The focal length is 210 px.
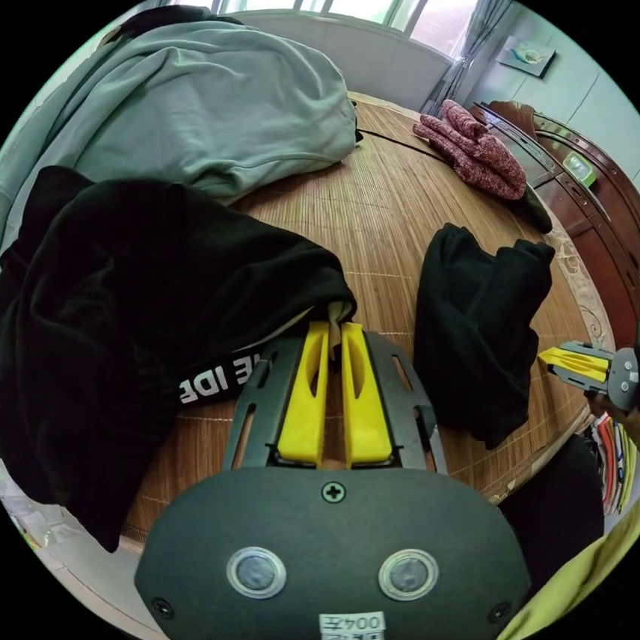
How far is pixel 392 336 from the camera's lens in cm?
19.2

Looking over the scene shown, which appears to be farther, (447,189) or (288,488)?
(447,189)

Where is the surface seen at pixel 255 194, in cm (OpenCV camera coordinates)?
(-8.8, -16.8, 24.9)

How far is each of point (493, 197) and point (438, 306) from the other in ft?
2.294

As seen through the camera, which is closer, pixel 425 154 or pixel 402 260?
pixel 402 260

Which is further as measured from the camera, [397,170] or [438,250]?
[397,170]

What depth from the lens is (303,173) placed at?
284mm

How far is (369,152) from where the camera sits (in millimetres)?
374

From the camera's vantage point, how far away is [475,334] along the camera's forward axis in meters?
0.127

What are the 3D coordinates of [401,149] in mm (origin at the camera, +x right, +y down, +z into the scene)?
(209, -462, 432)

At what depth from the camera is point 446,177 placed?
41.9 cm

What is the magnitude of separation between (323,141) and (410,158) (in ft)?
0.988

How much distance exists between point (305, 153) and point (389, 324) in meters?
0.262

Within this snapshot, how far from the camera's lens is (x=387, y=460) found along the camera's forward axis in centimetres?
5.8

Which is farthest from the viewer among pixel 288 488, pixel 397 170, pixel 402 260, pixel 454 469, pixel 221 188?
pixel 397 170

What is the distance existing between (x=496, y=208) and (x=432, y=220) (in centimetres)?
40.3

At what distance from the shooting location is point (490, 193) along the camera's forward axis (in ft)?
1.535

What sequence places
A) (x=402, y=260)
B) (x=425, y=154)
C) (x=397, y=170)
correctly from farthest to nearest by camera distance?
(x=425, y=154)
(x=397, y=170)
(x=402, y=260)

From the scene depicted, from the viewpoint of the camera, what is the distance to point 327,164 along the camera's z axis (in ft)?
0.977

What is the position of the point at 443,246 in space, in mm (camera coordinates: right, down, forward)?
(149, -91, 221)

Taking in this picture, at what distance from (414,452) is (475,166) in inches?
28.16

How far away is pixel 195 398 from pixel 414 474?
139 mm

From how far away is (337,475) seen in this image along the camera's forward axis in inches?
1.88
